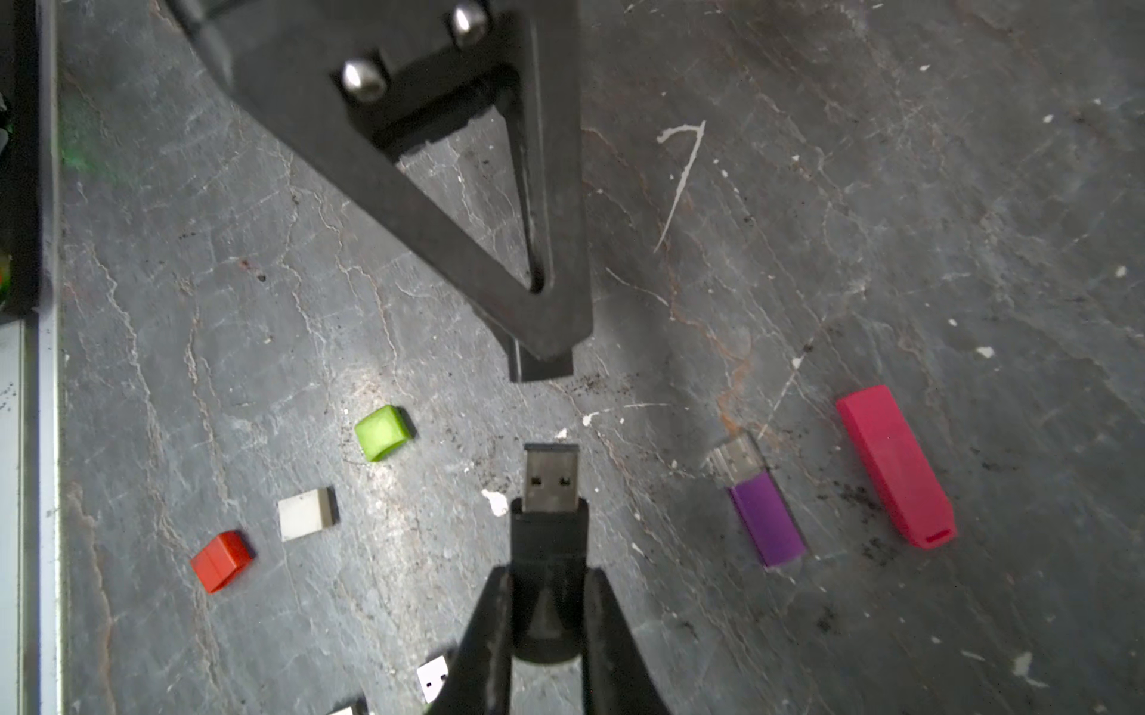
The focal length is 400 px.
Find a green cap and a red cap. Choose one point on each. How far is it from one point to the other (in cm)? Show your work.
Green cap: pixel (381, 431), depth ~ 17.4 cm
Red cap: pixel (222, 559), depth ~ 16.8 cm
Offset in the image plane ~ 8.1 cm
Depth offset = 17.4 - 16.8 = 0.6 cm
Total distance = sqrt(offset in the image plane**2 + depth offset**2) = sqrt(8.1**2 + 0.6**2) = 8.1 cm
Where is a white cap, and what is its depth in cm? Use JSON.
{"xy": [305, 514], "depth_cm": 17.0}
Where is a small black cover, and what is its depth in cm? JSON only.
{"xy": [539, 367], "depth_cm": 10.6}
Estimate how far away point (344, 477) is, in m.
0.179
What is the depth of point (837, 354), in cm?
17.7
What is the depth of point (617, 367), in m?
0.181
